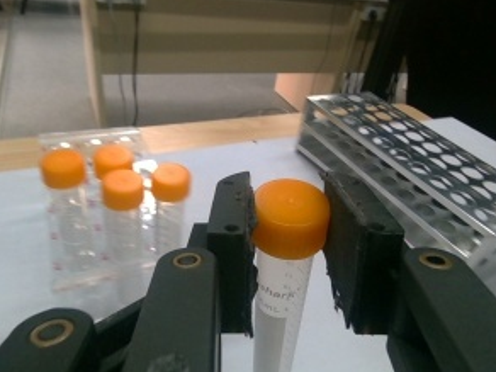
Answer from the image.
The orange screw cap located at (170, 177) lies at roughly 18.6 cm from the camera.
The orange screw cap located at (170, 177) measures 1.8 cm across.
